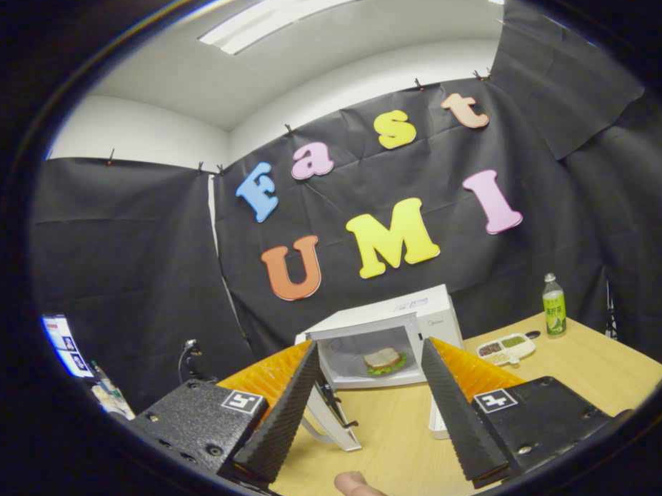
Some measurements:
Need to know how much deeper the point at (250,138) is than the green bottle at (553,304). Give it in inches.
Answer:
56.5 inches
Please report the distance between the lens and the point at (327,306). Give it in inches.
Answer:
40.6 inches
how far is it the divided snack tray at (507,347) to the green bottle at (553,304)
Give it in inches.
Answer:
8.0 inches
Please determine how far apart the sandwich at (384,360) and the white microwave oven at (435,319) are. Give it in inches.
Answer:
9.9 inches
Depth of the divided snack tray at (507,347) from the viewer? Give it in inches.
Answer:
18.3 inches
What is the distance between the camera and the white microwave oven at (435,319)? Give it in inches.
Answer:
17.7 inches
What distance separates the sandwich at (384,360) from the camera? Give it in inches.
Answer:
23.2 inches
